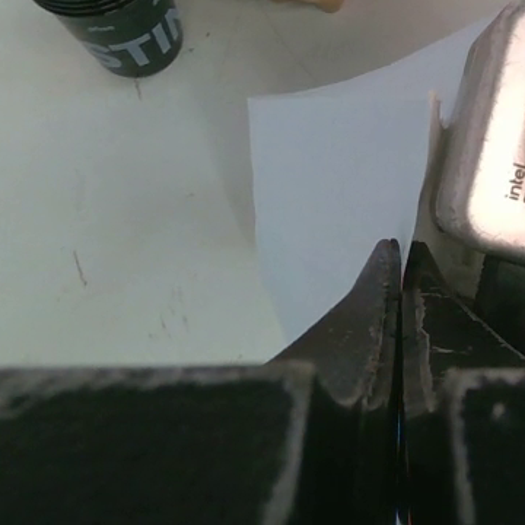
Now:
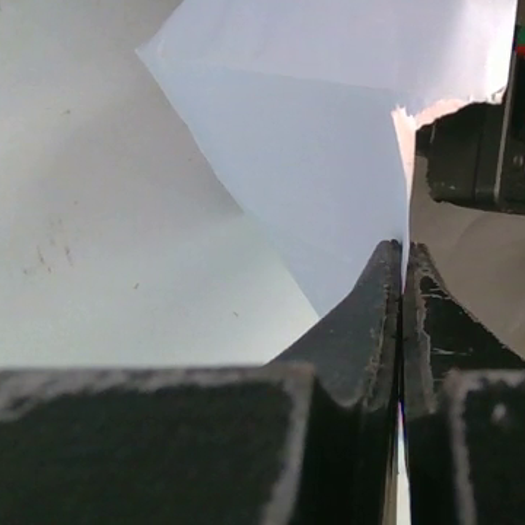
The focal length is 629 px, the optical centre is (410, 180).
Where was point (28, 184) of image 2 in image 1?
[156, 258]
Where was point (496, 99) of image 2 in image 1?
moved
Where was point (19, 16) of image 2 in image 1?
[156, 107]
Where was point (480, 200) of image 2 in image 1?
moved
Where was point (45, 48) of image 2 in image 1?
[176, 137]
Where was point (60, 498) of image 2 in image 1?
on the gripper
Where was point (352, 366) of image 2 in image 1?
on the gripper
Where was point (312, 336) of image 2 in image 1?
on the gripper
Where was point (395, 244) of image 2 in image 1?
on the gripper
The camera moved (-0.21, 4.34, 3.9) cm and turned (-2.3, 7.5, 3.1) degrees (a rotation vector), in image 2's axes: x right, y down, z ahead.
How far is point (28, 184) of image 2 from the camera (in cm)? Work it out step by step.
Same point in image 1: (156, 258)
Lens distortion: small
Corrected for the turn = (156, 258) rotated by (2.3, -7.5, -3.1) degrees = (60, 253)
Parallax in y = 253 - 184 = 69 px
Pixels from centre = 253 - 180 = 73 px
Depth = (focal length * move down - pixels from centre * move ahead) / parallax = (629 * 4.34 - 73 * 3.9) / 69 = (2729.86 - 284.7) / 69 = 2445.16 / 69 = 35.4 cm
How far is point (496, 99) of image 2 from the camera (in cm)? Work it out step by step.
Same point in image 1: it moved, so can't triangulate
Depth by eye: about 12.3 cm
